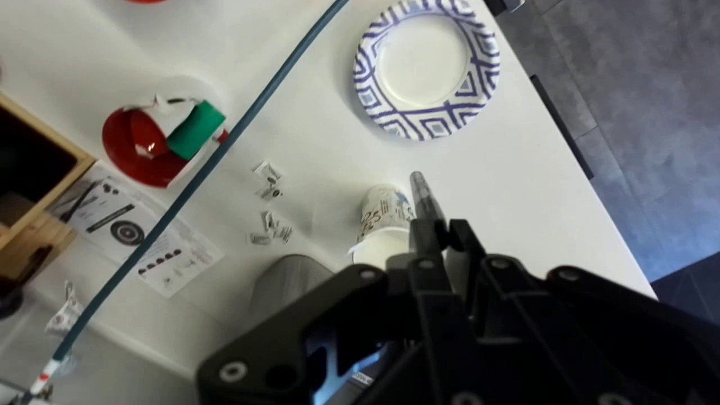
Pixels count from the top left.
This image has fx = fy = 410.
Operator: Compared with the spot at x=602, y=152, is the shallow bowl at x=422, y=62 closer to the camera? Return a boolean.
Robot: true
Operator: Can you tell how far the spot at x=667, y=73 is from the camera? [cm] Number only.
Robot: 134.5
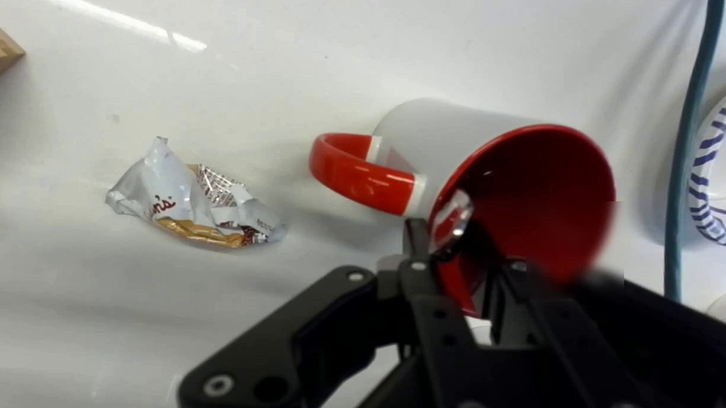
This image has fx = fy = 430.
Operator: Compared with the spot at x=717, y=26, is the spot at x=704, y=206 closer to the camera? Return a boolean.
Robot: false
Operator: Can you tell how far the torn wrapper at x=201, y=202 is from the camera? [cm] Number only.
Robot: 23.4
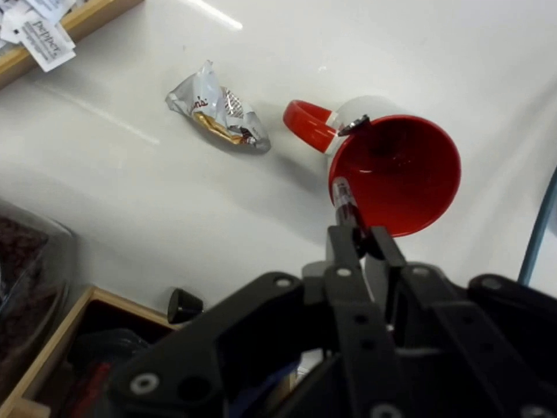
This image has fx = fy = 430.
Operator: Compared with the spot at x=550, y=201, is the spot at x=266, y=176 closer to the camera? Return a boolean.
Robot: false
Operator: Can you tell how far the spot at x=363, y=343 is from the camera? [cm] Number only.
Robot: 8.9
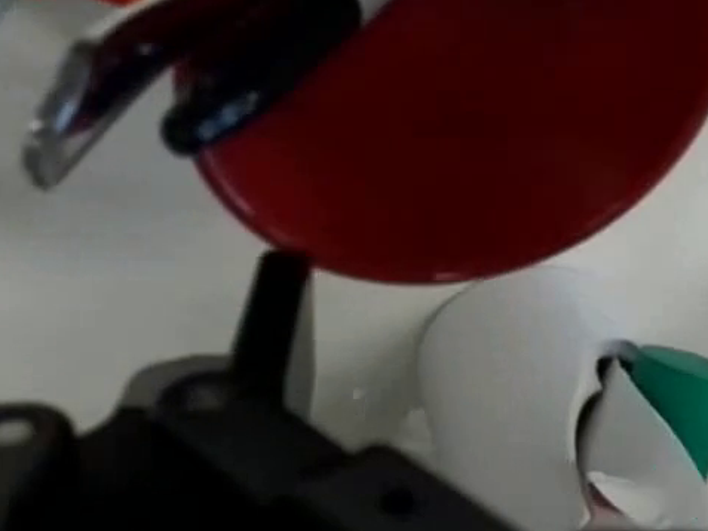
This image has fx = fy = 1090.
Operator: Compared with the torn white cup at x=500, y=381, is the shiny dark utensil at x=70, y=114 closer to the camera? Return a boolean.
Robot: true
Operator: Can you tell how far the marker at x=270, y=63 is from the camera? [cm] Number only.
Robot: 16.0
